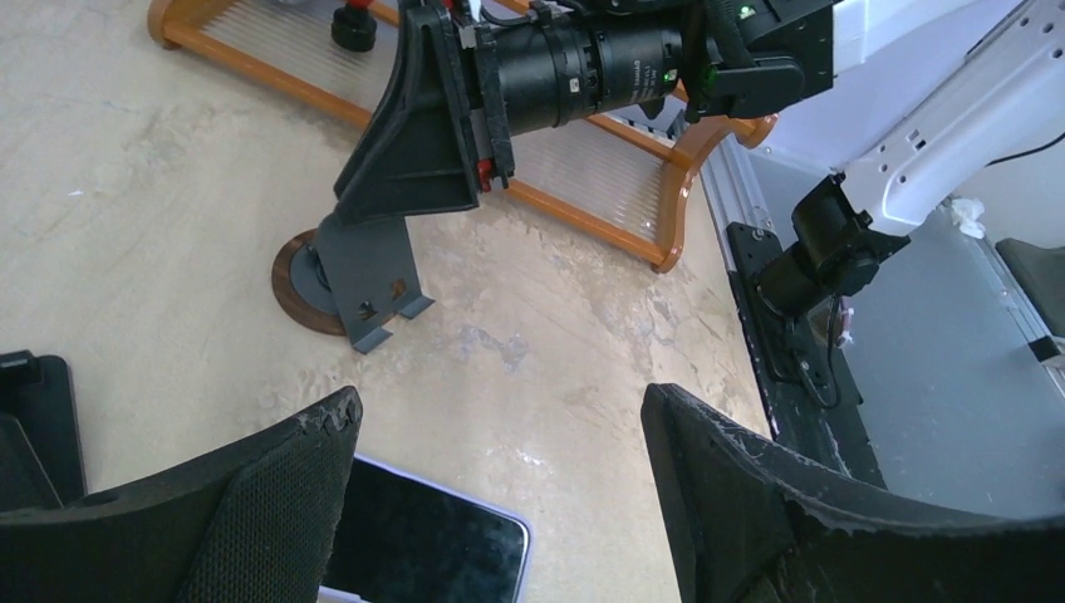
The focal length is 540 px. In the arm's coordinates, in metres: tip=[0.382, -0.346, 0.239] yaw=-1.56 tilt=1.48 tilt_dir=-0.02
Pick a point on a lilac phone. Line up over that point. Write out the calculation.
Lilac phone: at (427, 547)
Spot straight below the gripper: (401, 558)
Offset right in the picture ~ 0.014 m
Offset up in the picture ~ 0.007 m
Picture right, in the arm's axes = (cos(yaw), sin(yaw)) = (cos(-1.56), sin(-1.56)) = (0.011, -1.000)
Picture up, in the arm's axes = (-sin(yaw), cos(yaw)) = (1.000, 0.011)
Move = offset right * picture right + offset up * picture up = 0.014 * (0.011, -1.000) + 0.007 * (1.000, 0.011) = (0.007, -0.014) m
Goal = tip + move = (0.382, -0.346) + (0.007, -0.014) = (0.389, -0.360) m
Length of the move = sqrt(0.007**2 + (-0.014)**2) = 0.016 m
Lined up before the move (within 0.02 m)? 0.016 < 0.02, so yes
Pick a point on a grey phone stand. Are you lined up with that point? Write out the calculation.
Grey phone stand: at (364, 270)
Spot straight below the gripper: (401, 558)
Offset right in the picture ~ -0.055 m
Offset up in the picture ~ 0.159 m
Picture right, in the arm's axes = (cos(yaw), sin(yaw)) = (cos(-1.56), sin(-1.56)) = (0.011, -1.000)
Picture up, in the arm's axes = (-sin(yaw), cos(yaw)) = (1.000, 0.011)
Move = offset right * picture right + offset up * picture up = -0.055 * (0.011, -1.000) + 0.159 * (1.000, 0.011) = (0.158, 0.057) m
Goal = tip + move = (0.382, -0.346) + (0.158, 0.057) = (0.540, -0.289) m
Length of the move = sqrt(0.158**2 + 0.057**2) = 0.168 m
Lined up (within 0.02 m)? 0.168 >= 0.02, so no
